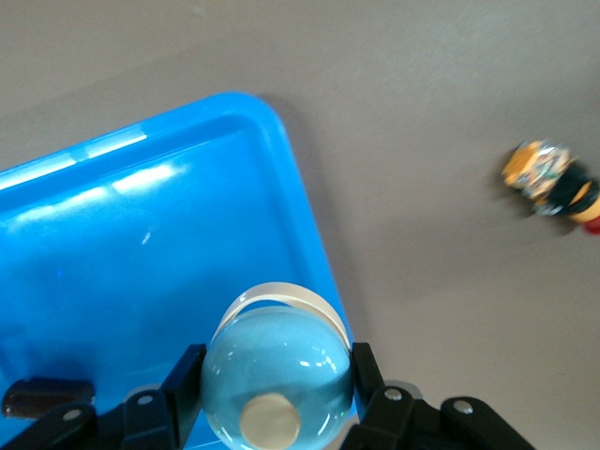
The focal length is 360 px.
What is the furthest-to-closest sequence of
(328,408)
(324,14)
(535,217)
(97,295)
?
(97,295) > (535,217) > (324,14) > (328,408)

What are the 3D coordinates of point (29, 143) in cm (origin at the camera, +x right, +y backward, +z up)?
(-20.9, -27.6, 6.3)

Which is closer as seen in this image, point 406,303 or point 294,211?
point 294,211

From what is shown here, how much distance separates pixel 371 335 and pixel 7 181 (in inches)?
11.52

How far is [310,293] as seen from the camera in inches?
6.02

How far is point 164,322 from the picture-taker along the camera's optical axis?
303 mm

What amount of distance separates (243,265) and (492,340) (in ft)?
0.703

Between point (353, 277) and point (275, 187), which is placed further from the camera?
point (353, 277)

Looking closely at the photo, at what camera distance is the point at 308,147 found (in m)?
0.270

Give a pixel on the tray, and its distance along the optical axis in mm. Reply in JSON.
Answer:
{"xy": [308, 234], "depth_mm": 253}

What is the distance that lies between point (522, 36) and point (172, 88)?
250mm

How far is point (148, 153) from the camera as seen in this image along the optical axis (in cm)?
26.3

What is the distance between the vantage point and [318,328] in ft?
0.435

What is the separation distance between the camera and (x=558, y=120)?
0.259 metres

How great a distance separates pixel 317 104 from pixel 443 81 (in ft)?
0.299

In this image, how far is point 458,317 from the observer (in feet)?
0.966

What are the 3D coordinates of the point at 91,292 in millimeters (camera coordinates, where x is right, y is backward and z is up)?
(-175, -299, -55)

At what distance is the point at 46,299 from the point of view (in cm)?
30.3

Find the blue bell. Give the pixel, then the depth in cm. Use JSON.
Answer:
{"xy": [277, 377], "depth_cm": 11.9}
